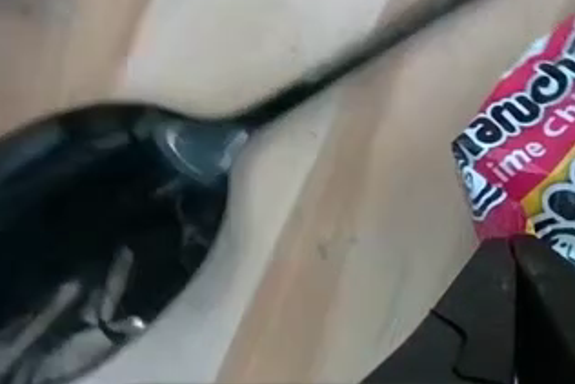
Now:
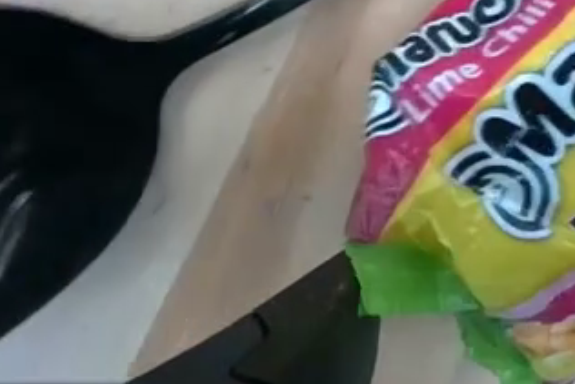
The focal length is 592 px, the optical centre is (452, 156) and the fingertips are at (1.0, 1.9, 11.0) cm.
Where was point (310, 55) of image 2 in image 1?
[351, 120]
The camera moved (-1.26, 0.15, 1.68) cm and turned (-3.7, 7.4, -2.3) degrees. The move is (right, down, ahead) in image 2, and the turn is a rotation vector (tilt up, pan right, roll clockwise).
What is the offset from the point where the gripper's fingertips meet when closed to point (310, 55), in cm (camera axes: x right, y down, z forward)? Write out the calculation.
In image 1: (351, 120)
Lens distortion: small
Without the rotation = (351, 120) rotated by (3.7, -7.4, 2.3) degrees = (272, 74)
Disparity in x = 272 − 310 = -38 px
Pixels from centre = 272 − 452 = -180 px
Depth = (focal length × move right − pixels from centre × move ahead) / disparity = (592 × (-1.26) − (-180) × 1.68) / (-38) = (-745.92 − (-302.4)) / (-38) = -443.52 / (-38) = 11.7 cm
Right of the camera = (x − centre x) × depth / focal length = (310 − 452) × 11.7 / 592 = -2.8 cm
Down from the camera = (y − centre y) × depth / focal length = (55 − 156) × 11.7 / 592 = -2.0 cm
From the fingertips = (right, down, depth) − fingertips = (-2.8, -2.0, 11.7) − (1.0, 1.9, 11.0) = (-3.8, -3.9, 0.7) cm
Would the fingertips close on that exact spot? no
